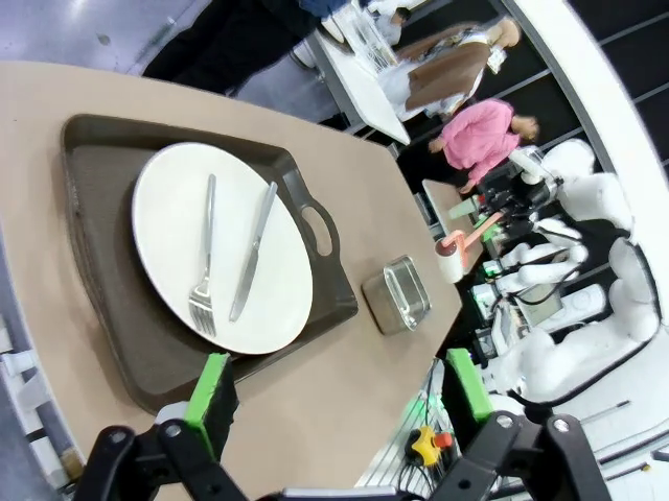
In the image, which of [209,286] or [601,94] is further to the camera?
[601,94]

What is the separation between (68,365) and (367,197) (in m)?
0.740

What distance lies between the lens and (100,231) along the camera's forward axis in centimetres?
30.1

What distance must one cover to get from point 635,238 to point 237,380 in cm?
81.2

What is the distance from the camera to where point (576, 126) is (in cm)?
360.0

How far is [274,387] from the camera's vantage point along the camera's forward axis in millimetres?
405

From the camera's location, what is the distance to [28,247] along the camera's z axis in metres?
0.236

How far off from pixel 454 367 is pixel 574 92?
15.132ft

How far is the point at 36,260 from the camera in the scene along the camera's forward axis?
0.783ft

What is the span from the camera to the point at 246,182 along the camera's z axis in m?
0.484

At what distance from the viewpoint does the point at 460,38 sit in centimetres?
176.9

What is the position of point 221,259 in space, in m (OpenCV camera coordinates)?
(-0.122, 0.003, 0.404)

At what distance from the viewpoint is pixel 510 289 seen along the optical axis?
202.3cm

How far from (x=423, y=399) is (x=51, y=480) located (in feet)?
3.567

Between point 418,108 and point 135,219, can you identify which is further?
point 418,108

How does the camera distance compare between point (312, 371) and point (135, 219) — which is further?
point (312, 371)

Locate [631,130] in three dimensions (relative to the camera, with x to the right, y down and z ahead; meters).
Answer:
(3.325, -1.397, 3.122)

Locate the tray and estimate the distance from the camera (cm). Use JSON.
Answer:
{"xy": [99, 177], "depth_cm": 31.6}
